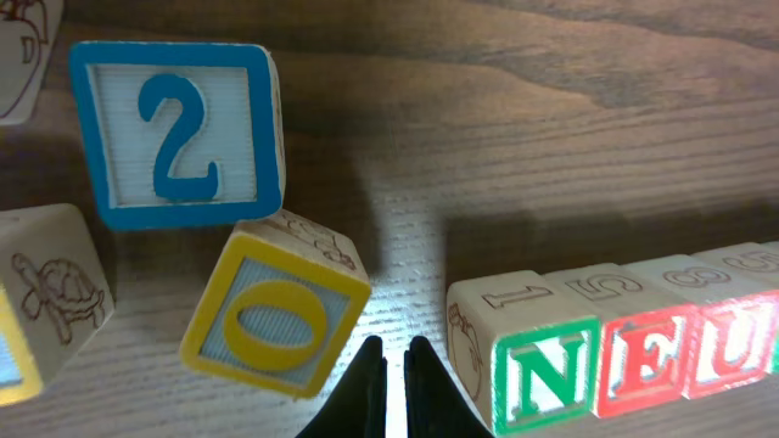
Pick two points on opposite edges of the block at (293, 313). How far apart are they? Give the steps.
Actual span ≈ 2.9 cm
Opposite edges: (210, 276), (347, 337)
Span in pixels = √((347 − 210)² + (337 − 276)²) = 150 px
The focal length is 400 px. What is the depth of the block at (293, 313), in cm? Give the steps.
Depth = focal length × actual span ÷ span in pixels = 400 × 2.9 ÷ 150 = 7.7 cm
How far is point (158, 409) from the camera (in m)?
0.11
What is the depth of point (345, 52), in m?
0.10
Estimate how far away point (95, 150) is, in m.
0.06
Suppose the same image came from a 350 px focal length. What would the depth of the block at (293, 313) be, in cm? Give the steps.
Depth = focal length × actual span ÷ span in pixels = 350 × 2.9 ÷ 150 = 6.8 cm
